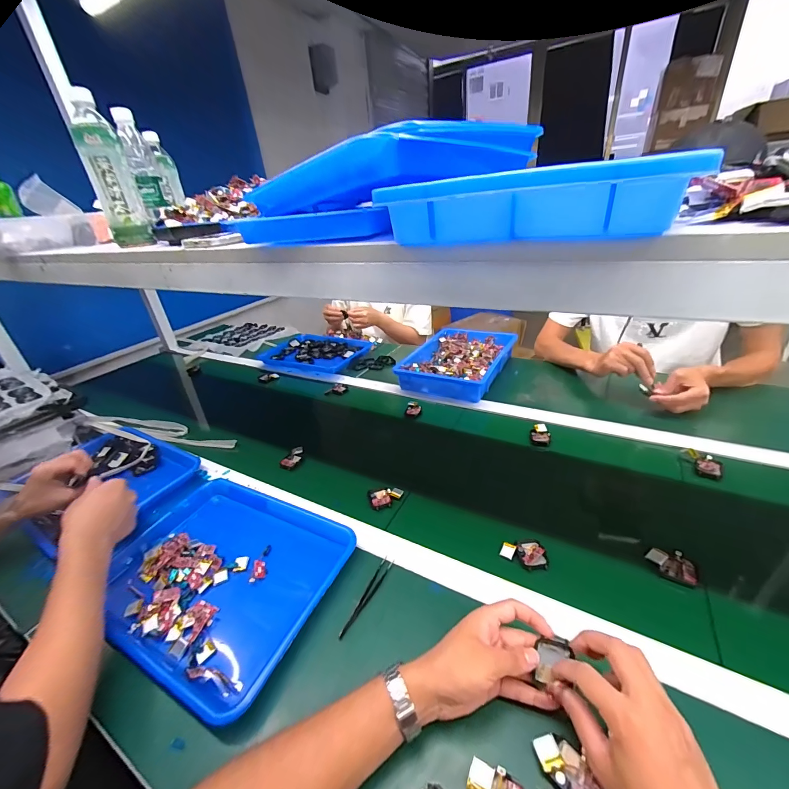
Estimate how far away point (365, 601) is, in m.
0.459
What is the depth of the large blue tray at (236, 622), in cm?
51.5
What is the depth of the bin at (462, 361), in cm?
103.4
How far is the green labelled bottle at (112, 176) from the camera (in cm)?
58.8
